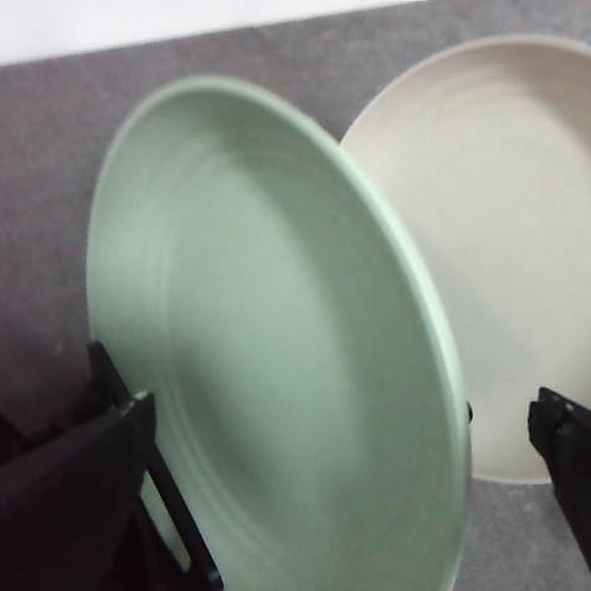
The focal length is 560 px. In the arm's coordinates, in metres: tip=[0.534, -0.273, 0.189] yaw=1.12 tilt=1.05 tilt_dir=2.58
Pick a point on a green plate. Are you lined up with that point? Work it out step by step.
Green plate: pixel (261, 296)
Going straight down, the gripper lands at: (295, 530)
Error right in the picture ≈ -0.023 m
Error up in the picture ≈ 0.066 m
Picture right, in the arm's axes = (cos(yaw), sin(yaw)) = (cos(1.12), sin(1.12)) = (0.436, 0.900)
Picture up, in the arm's axes = (-sin(yaw), cos(yaw)) = (-0.900, 0.436)
Move = error right × picture right + error up × picture up = -0.023 × (0.436, 0.900) + 0.066 × (-0.900, 0.436) = (-0.069, 0.008) m
Goal = tip + move = (0.534, -0.273) + (-0.069, 0.008) = (0.465, -0.265) m
Length of the move = √((-0.069)² + 0.008²) = 0.069 m
Lined up (within 0.02 m)? 0.069 ≥ 0.02, so no
